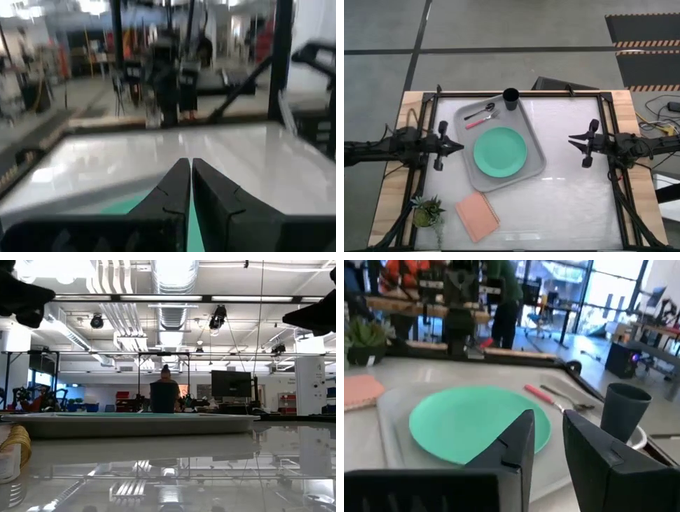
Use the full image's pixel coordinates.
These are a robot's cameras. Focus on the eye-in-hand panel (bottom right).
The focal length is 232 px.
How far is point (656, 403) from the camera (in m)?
2.838
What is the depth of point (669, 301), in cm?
400.3
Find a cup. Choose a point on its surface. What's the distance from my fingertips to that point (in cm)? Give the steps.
Where the fingertips would meet: pixel (554, 421), depth ≈ 10.9 cm
Cup: pixel (624, 410), depth ≈ 39.7 cm
Forward = object depth − fingertip depth = 39.7 − 10.9 = 28.8 cm
Right of the fingertips ≈ 14.8 cm
Down from the fingertips ≈ 3.1 cm
Straight-line distance = √(forward² + right² + down²) = √(28.8² + 14.8² + 3.1²) = 32.5 cm
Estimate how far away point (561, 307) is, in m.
4.880
